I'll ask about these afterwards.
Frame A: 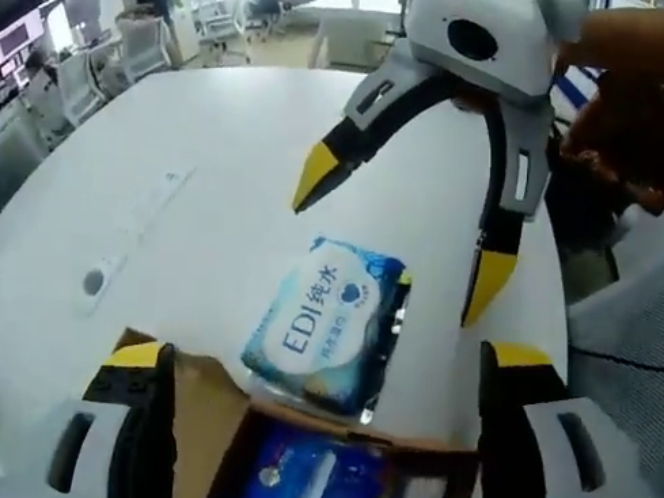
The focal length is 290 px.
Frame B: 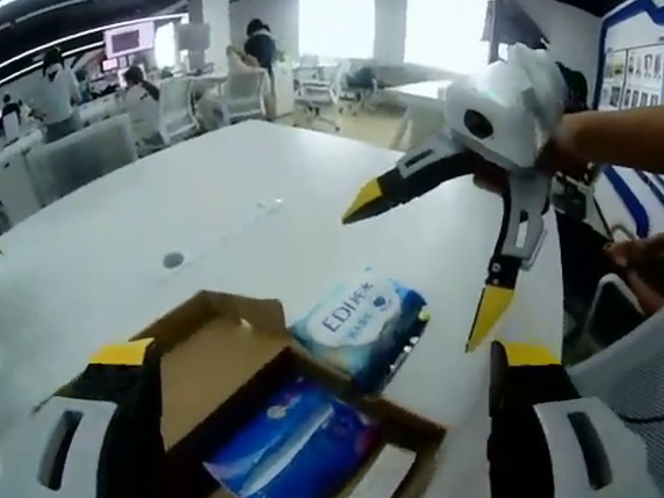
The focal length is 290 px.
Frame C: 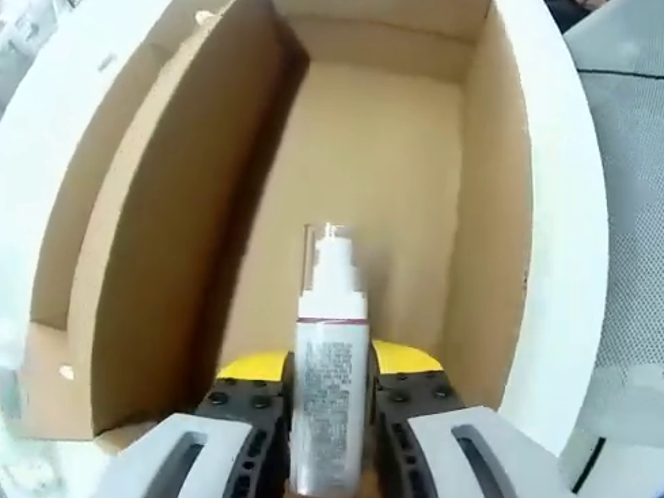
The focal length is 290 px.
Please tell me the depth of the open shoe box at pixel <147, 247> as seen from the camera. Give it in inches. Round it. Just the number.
4
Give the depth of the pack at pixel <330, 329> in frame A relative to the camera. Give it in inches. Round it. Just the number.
8
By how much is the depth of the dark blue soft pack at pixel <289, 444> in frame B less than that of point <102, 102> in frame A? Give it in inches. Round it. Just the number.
54
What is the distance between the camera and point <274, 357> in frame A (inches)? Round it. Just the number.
8
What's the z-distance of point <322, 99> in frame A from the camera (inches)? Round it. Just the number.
21
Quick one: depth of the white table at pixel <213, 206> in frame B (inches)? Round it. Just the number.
22
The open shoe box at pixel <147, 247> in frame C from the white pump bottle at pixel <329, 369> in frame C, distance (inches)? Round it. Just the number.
4
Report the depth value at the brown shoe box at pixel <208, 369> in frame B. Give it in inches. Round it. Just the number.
9
